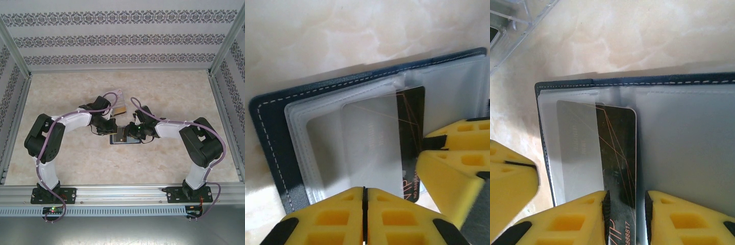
Operator: If you measured straight from the spot at (x=720, y=50) to the black credit card seen at (x=616, y=153) with a ruler, what would you get? No need to be exact. Tell me briefly.
Robot: About 6 cm, straight-line.
Operator: Distance of the spot at (x=600, y=82) from camera < 4.3 cm?
Robot: No
Operator: depth check: the black credit card seen at (x=616, y=153) vs the spot at (x=728, y=30), which is farther
Tell me briefly.
Robot: My answer is the black credit card seen at (x=616, y=153).
Operator: camera to the spot at (x=730, y=100) distance pls
No need to be exact. Tell me briefly.
Robot: Looks like 6 cm.
Operator: Does the spot at (x=686, y=81) sit beyond the 10 cm mark from the camera?
Robot: No
Operator: What's the range from the camera to the spot at (x=692, y=84)? No need to be exact. Tell me briefly.
Robot: It's about 7 cm away.
Operator: Kindly provide the distance between the spot at (x=730, y=100) and the spot at (x=728, y=30). No need to be exact. Tell me briefly.
Robot: That's roughly 2 cm.
Operator: How far off is the spot at (x=720, y=50) from whoever took this picture? No need to be exact. Tell me briefly.
Robot: Somewhere near 7 cm.
